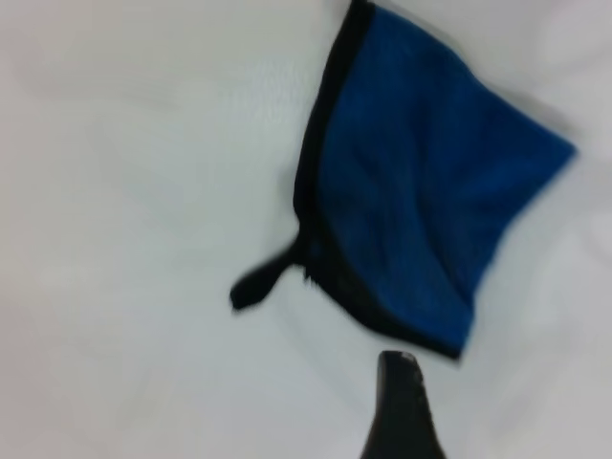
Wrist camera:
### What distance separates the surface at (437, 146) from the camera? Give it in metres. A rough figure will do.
approximately 0.25 metres

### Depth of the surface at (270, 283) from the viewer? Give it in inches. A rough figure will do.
approximately 11 inches

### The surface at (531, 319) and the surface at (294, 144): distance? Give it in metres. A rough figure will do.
approximately 0.15 metres

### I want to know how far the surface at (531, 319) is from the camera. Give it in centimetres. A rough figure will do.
approximately 29 centimetres

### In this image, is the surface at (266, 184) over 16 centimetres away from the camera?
yep

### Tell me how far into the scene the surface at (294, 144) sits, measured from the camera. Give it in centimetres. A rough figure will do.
approximately 26 centimetres

